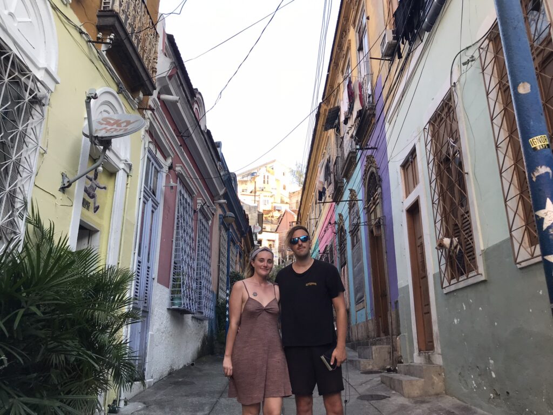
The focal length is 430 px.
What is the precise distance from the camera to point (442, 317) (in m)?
5.27

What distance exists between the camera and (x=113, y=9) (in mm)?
5348

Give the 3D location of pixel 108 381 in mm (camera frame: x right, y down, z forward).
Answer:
(-1295, 1336, 3307)

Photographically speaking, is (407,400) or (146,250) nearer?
(407,400)

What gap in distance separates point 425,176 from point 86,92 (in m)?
4.46

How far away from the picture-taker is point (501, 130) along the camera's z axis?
3844 mm

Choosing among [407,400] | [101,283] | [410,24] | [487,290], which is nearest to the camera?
[101,283]

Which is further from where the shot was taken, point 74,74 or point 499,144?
point 74,74

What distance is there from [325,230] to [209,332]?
848cm

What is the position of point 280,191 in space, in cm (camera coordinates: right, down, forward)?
(56, -261, 6800)

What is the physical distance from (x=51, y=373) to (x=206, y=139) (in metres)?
8.62

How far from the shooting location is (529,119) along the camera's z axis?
205 centimetres

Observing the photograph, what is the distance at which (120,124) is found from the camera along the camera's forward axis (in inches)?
189

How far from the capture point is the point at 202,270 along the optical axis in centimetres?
1036

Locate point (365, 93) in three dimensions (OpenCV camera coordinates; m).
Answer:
(2.10, -2.67, 10.11)

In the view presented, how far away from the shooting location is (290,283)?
3.09 meters

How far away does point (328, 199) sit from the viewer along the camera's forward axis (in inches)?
669

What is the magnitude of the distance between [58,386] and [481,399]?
12.1 feet

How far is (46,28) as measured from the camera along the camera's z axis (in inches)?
163

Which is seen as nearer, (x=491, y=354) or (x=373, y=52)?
(x=491, y=354)

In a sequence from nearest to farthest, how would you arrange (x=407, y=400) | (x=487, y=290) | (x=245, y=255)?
(x=487, y=290) < (x=407, y=400) < (x=245, y=255)

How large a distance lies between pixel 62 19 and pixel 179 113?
406cm

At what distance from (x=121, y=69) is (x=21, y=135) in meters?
2.63
